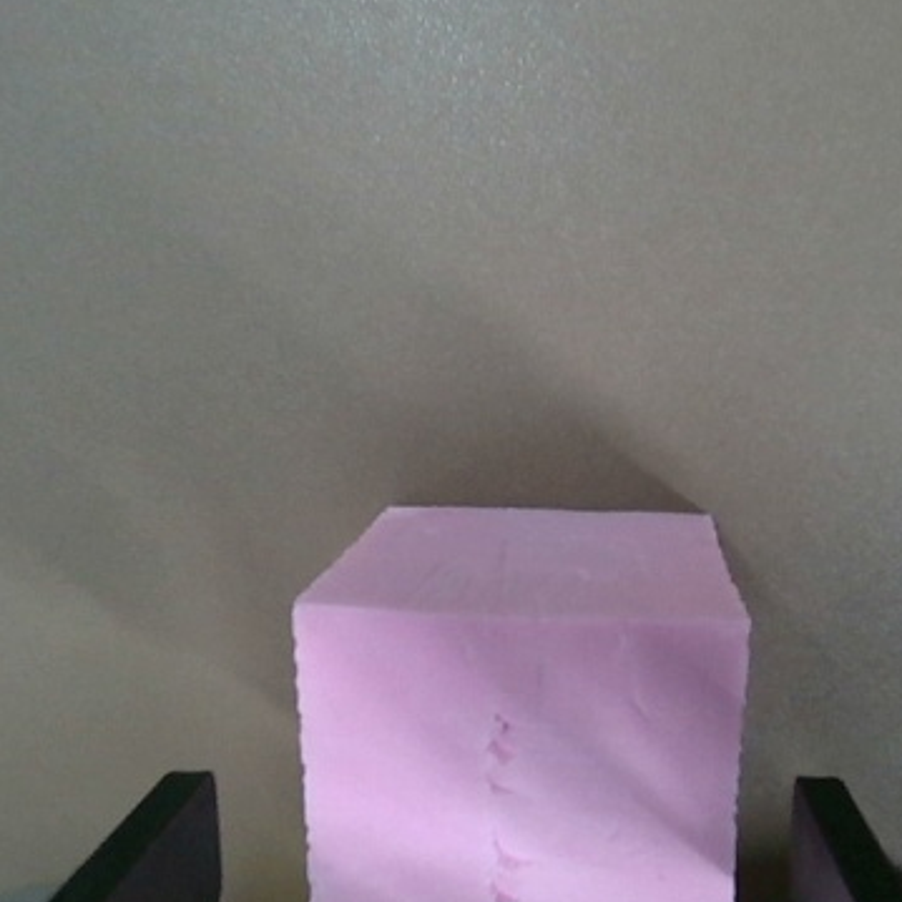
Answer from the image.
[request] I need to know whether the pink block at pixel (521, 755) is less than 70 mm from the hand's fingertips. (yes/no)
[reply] yes
